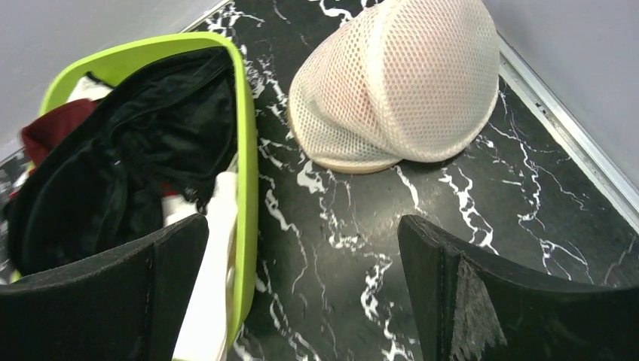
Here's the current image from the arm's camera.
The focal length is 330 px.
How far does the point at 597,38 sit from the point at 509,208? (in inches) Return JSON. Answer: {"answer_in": 6.5}
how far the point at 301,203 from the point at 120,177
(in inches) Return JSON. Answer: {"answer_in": 7.5}
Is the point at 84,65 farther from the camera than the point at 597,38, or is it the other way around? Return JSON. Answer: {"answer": "point at 84,65"}
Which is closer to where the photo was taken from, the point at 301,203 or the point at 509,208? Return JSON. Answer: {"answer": "point at 509,208"}
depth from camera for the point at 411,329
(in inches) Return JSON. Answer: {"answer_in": 12.6}
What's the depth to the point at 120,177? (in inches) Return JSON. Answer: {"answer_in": 13.0}
